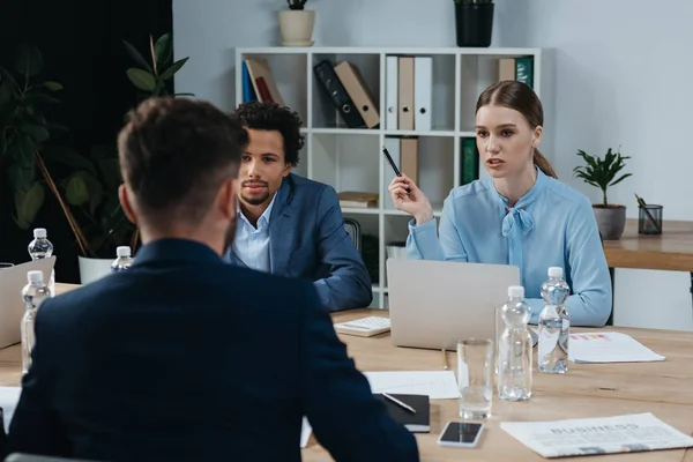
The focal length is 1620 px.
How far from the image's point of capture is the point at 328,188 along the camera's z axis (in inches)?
188

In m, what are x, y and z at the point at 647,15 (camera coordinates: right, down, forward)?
(1.28, -0.91, 6.87)

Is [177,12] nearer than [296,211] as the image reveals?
No

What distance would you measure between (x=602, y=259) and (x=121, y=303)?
8.00 feet

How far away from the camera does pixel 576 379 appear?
3281 mm

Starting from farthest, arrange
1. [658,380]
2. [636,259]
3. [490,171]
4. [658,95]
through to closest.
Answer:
[658,95] → [636,259] → [490,171] → [658,380]

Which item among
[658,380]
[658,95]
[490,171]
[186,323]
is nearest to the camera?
[186,323]

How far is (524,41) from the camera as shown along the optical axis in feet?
23.5

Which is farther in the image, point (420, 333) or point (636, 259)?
point (636, 259)

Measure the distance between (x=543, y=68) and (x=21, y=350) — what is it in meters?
3.81

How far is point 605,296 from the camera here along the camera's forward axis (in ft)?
13.6

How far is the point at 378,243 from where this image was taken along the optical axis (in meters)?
7.50

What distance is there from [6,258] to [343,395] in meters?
4.86

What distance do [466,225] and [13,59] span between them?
275cm

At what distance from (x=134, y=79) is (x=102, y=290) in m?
4.86

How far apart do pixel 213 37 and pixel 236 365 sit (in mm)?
5895

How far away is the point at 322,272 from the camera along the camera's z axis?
15.3 ft

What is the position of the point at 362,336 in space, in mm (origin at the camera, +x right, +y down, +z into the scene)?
(38, 255, 3902)

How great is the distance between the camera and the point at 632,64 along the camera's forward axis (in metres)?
6.95

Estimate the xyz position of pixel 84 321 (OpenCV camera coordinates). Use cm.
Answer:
(-33, 11, 203)

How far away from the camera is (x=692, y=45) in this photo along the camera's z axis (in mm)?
6816

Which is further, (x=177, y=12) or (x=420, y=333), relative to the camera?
(x=177, y=12)

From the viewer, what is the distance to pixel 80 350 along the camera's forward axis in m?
2.03
